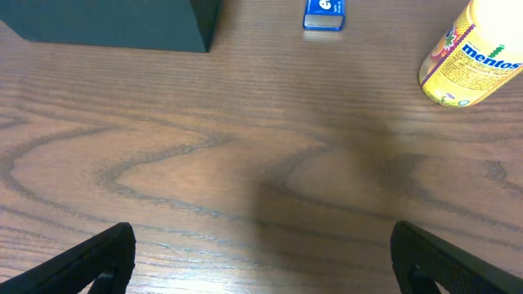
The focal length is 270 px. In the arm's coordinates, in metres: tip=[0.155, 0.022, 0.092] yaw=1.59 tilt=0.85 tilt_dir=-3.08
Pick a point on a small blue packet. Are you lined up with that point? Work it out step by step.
Small blue packet: pixel (324, 17)
Going straight down, the gripper lands at: (266, 254)
Error right in the picture: about 0.056 m
Error up in the picture: about 0.208 m
Picture right, in the arm's axes = (cos(yaw), sin(yaw)) = (cos(1.59), sin(1.59)) = (-0.019, 1.000)
Picture up, in the arm's axes = (-sin(yaw), cos(yaw)) = (-1.000, -0.019)
Move = error right * picture right + error up * picture up = 0.056 * (-0.019, 1.000) + 0.208 * (-1.000, -0.019) = (-0.209, 0.052) m
Target = tip + move = (0.155, 0.022) + (-0.209, 0.052) = (-0.054, 0.074) m
Length of the move = sqrt((-0.209)^2 + 0.052^2) = 0.215 m
Lined up (within 0.02 m)? 0.215 >= 0.02, so no
